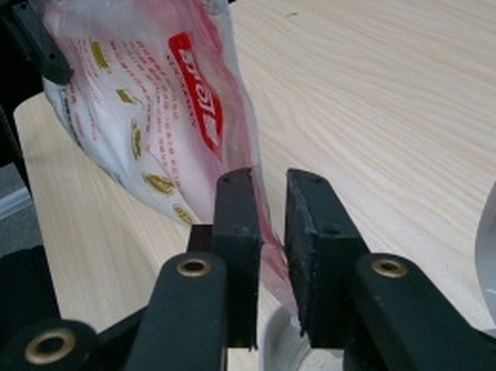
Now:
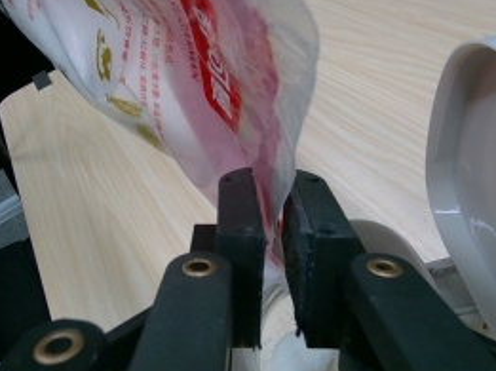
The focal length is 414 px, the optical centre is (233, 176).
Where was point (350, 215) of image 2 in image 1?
hidden
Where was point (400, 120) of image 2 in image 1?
[422, 159]
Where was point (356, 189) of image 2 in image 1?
[378, 227]
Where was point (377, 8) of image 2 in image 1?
[399, 41]
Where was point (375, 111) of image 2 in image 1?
[397, 148]
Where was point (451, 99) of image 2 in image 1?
out of view
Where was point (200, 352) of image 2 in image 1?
on the gripper
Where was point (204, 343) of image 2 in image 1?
on the gripper
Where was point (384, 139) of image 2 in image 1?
[406, 178]
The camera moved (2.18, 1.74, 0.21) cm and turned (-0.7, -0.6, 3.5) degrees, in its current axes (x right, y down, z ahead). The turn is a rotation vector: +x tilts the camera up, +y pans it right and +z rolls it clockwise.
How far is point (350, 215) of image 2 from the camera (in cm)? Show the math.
Same point in image 1: hidden, so can't triangulate
Depth ≈ 28.0 cm
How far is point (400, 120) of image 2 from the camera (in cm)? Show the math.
Same point in image 1: (422, 159)
Lens distortion: small
Without the rotation = (422, 159) rotated by (0.7, 0.6, -3.5) degrees = (426, 142)
Shift in x = 426 - 400 = 26 px
Pixels from centre = 426 - 233 = 193 px
Depth = (focal length · move right - pixels from centre · move ahead) / shift = (414 · 2.18 - 193 · 0.21) / 26 = (902.52 - 40.53) / 26 = 861.99 / 26 = 33.2 cm
